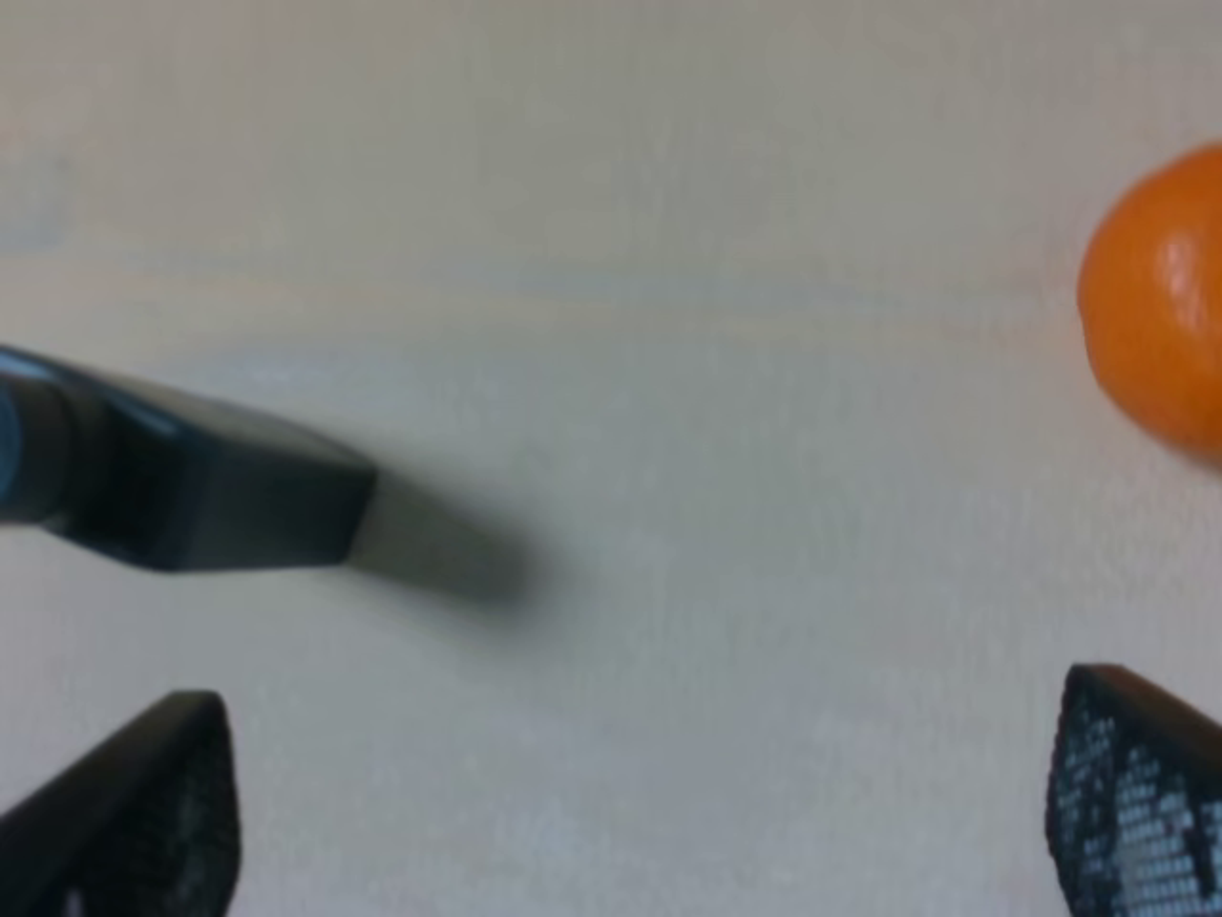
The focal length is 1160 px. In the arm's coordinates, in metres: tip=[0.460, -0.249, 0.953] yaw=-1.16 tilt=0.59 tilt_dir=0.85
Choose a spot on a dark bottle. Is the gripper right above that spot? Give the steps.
Dark bottle: pixel (163, 478)
Where the gripper would land: (804, 662)
Gap right in the picture ≈ -0.131 m
Gap up in the picture ≈ 0.043 m
Picture right, in the arm's axes = (cos(yaw), sin(yaw)) = (cos(-1.16), sin(-1.16)) = (0.399, -0.917)
Picture up, in the arm's axes = (-sin(yaw), cos(yaw)) = (0.917, 0.399)
Move = gap right * picture right + gap up * picture up = -0.131 * (0.399, -0.917) + 0.043 * (0.917, 0.399) = (-0.013, 0.137) m
Goal = tip + move = (0.460, -0.249) + (-0.013, 0.137) = (0.447, -0.112) m
Distance to move = sqrt((-0.013)^2 + 0.137^2) = 0.138 m
Lined up (within 0.02 m)? 0.138 >= 0.02, so no
